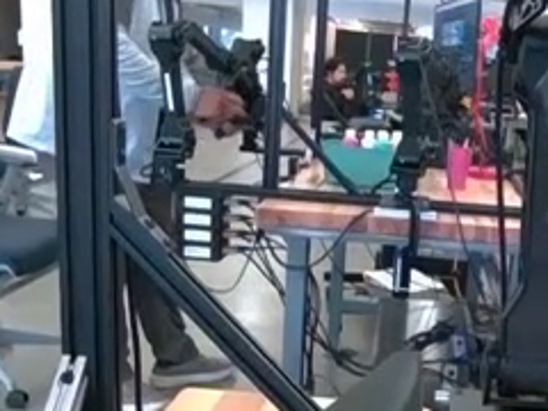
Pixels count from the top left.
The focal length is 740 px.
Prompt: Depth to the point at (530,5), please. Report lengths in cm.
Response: 53.5 cm.

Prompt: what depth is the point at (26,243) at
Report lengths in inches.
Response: 108.7 in.

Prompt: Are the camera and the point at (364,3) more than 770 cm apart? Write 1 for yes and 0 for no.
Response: 0

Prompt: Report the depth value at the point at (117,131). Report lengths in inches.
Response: 24.2 in.

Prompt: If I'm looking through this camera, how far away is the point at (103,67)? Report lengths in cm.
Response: 59.5 cm.

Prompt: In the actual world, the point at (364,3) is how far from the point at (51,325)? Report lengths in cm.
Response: 286.1 cm.

